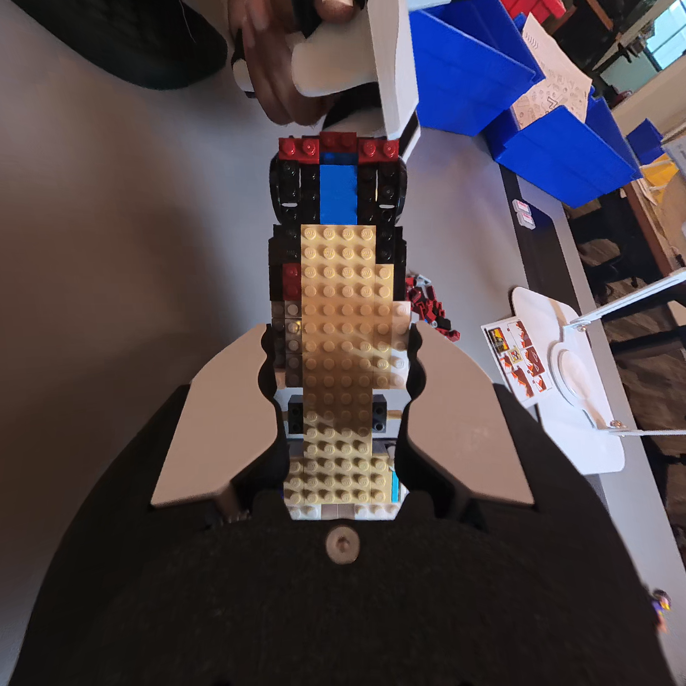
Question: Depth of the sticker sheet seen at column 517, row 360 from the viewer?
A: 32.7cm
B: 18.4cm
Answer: A

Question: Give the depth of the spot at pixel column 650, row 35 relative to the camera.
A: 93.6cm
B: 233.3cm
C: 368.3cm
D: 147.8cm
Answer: C

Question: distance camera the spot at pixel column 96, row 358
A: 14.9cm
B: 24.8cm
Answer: A

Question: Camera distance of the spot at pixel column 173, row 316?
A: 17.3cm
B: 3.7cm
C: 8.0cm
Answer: A

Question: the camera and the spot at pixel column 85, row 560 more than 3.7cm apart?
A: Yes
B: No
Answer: A

